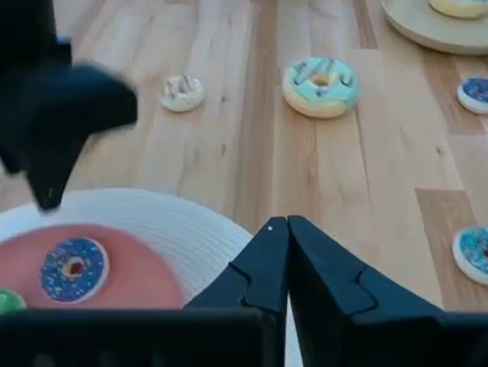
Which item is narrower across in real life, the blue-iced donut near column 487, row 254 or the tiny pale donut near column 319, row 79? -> the blue-iced donut
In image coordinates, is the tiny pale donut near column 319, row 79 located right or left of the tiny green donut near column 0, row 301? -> right
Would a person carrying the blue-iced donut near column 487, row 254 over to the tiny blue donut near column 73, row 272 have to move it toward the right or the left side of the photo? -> left
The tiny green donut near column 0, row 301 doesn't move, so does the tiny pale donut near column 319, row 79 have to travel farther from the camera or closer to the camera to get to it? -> closer
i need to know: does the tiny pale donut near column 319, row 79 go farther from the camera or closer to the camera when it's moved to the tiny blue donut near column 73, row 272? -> closer
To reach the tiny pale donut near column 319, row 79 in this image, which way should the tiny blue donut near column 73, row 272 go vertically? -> up
